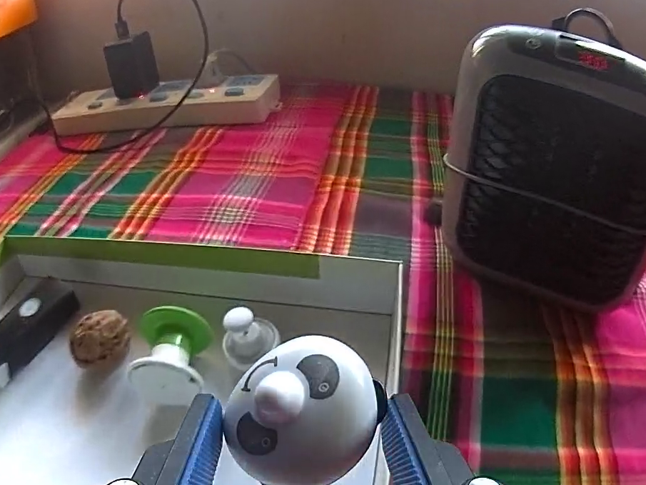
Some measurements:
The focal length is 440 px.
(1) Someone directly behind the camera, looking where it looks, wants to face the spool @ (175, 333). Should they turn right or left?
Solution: Left
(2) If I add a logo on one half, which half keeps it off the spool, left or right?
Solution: Right
